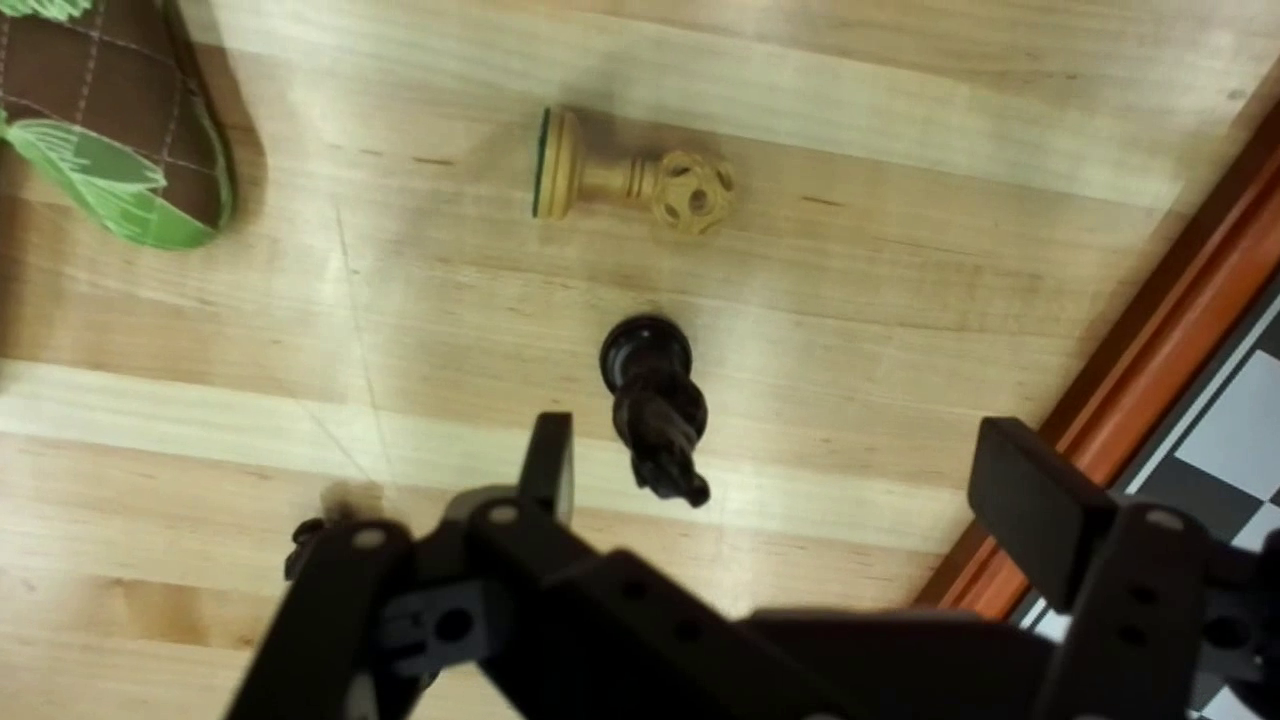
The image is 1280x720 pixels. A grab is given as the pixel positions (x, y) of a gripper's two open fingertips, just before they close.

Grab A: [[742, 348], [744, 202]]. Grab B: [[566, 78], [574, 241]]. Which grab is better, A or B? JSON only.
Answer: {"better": "B", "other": "finger_hits_object"}

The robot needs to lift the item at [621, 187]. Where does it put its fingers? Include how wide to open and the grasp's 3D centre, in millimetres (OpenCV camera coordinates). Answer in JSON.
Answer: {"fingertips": [[623, 251], [644, 109]], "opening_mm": 41, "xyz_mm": [-2, -52, 215]}

